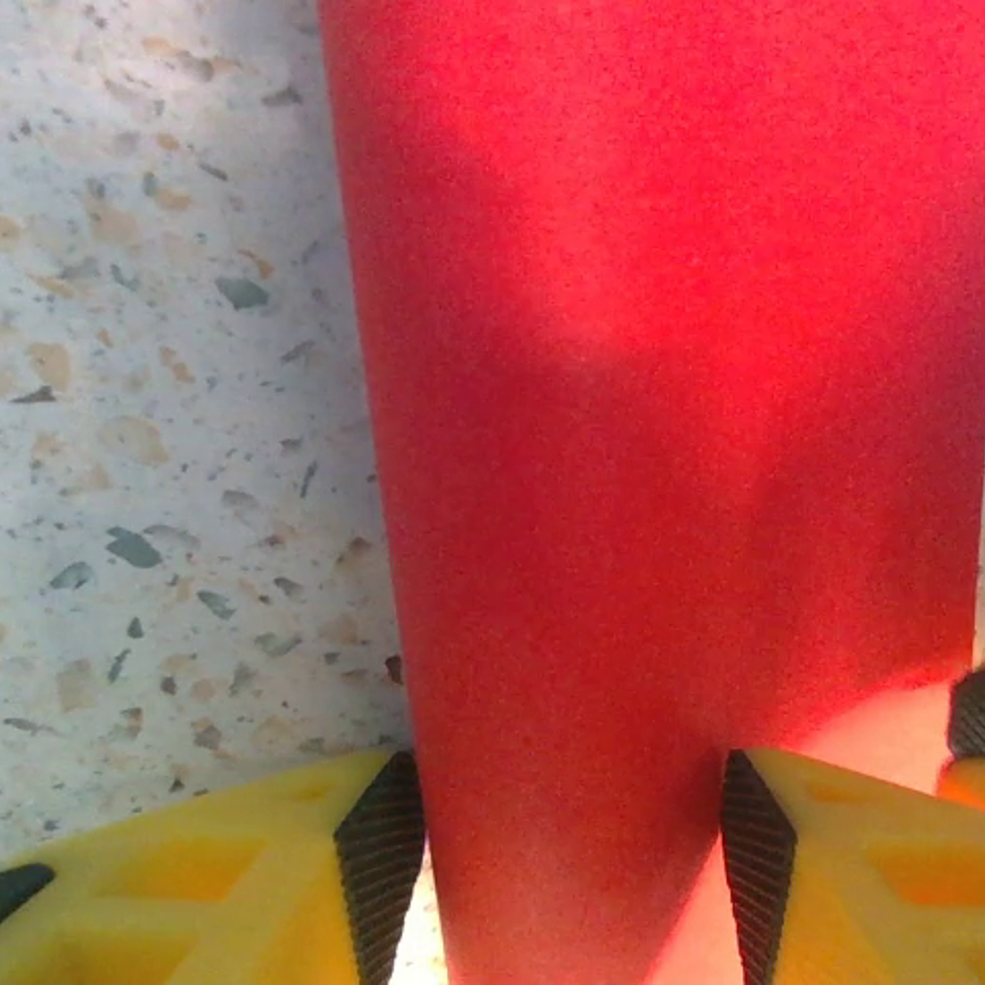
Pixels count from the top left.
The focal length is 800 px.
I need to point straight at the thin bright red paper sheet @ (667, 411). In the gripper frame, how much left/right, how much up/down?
It's 10 millimeters to the right and 44 millimeters up.

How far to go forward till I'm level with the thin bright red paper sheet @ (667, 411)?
8 millimeters or so.

